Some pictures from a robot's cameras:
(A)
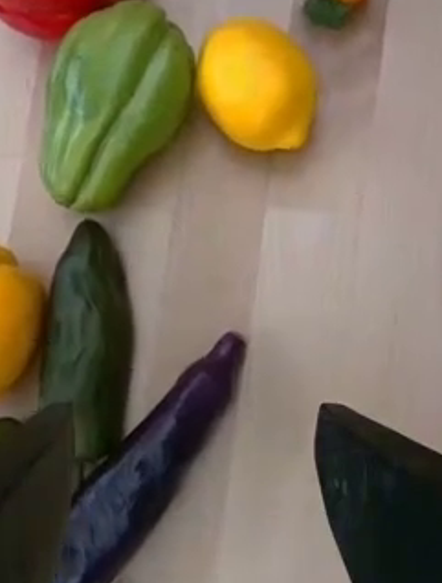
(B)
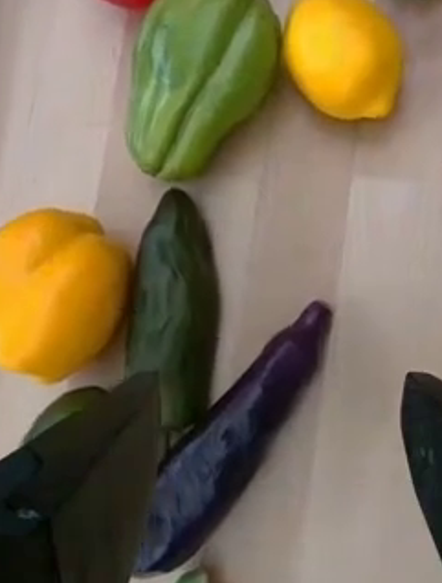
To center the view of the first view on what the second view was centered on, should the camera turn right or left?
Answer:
Left.
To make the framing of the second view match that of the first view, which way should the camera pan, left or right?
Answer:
Right.
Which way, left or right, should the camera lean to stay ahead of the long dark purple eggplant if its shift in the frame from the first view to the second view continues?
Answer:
Right.
